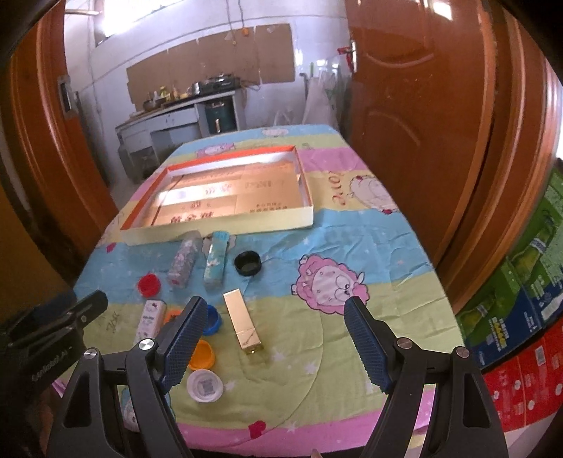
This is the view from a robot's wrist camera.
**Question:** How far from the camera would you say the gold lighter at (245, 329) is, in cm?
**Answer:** 18 centimetres

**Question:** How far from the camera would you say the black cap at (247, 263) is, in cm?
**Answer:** 25 centimetres

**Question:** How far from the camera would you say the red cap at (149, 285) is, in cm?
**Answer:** 23 centimetres

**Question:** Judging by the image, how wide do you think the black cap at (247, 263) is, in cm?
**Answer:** 3 centimetres

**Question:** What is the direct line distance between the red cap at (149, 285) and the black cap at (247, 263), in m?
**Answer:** 0.13 metres

